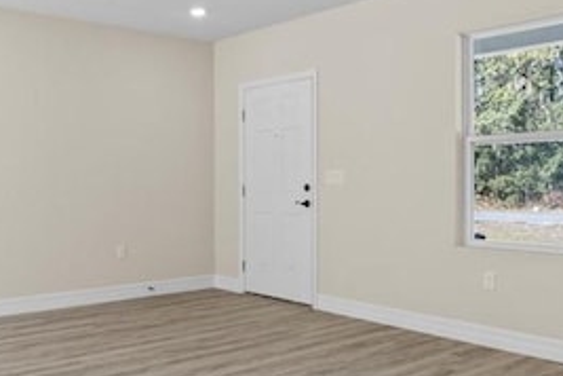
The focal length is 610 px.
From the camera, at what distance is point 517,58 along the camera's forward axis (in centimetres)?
467

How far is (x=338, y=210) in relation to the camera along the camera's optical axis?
18.4 feet

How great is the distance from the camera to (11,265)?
5.17 m

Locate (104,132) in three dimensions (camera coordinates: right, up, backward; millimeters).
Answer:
(-1782, 554, -5883)

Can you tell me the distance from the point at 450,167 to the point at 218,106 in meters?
2.90

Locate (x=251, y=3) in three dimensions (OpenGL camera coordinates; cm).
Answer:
(-29, 159, -535)

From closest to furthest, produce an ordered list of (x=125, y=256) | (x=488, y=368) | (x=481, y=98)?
(x=488, y=368)
(x=481, y=98)
(x=125, y=256)

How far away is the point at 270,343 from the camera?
14.7 feet

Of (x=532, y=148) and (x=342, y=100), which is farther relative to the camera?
(x=342, y=100)

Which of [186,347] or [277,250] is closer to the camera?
[186,347]

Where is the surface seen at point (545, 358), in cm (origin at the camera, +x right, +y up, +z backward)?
(169, -113, -432)

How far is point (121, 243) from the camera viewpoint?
5.99 meters

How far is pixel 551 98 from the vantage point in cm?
451

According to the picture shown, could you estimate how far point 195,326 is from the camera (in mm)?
4916

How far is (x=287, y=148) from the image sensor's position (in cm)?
610

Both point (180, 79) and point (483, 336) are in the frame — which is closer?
point (483, 336)

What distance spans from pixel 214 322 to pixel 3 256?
197 centimetres

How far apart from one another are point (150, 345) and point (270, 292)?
2.12 metres

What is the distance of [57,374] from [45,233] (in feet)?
7.15

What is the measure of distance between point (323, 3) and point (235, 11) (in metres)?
0.79

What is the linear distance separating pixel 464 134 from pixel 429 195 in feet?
1.72

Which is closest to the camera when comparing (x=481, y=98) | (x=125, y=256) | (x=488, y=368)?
(x=488, y=368)

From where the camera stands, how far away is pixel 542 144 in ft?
14.9
